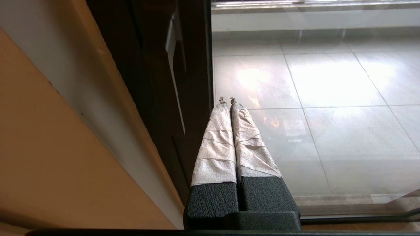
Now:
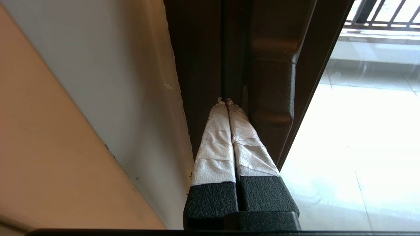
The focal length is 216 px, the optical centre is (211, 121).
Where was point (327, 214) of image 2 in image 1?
[289, 167]
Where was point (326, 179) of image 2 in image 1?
[288, 138]
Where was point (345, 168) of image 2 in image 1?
[304, 128]
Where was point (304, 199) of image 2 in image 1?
hidden
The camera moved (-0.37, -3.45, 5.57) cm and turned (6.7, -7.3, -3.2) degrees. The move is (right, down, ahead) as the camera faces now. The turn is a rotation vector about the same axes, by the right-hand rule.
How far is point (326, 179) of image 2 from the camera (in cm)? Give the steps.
Match in image 1: (288, 138)
Lens distortion: small
Corrected for the turn = (288, 138) rotated by (-6.7, 7.3, 3.2) degrees = (321, 171)
Disparity in y = 171 - 179 = -8 px, too small to triangulate
Depth ≈ 123.3 cm
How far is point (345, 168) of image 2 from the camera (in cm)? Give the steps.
Match in image 1: (304, 128)
Lens distortion: small
Corrected for the turn = (304, 128) rotated by (-6.7, 7.3, 3.2) degrees = (339, 161)
Disparity in y = 161 - 168 = -7 px, too small to triangulate
Depth ≈ 126.5 cm
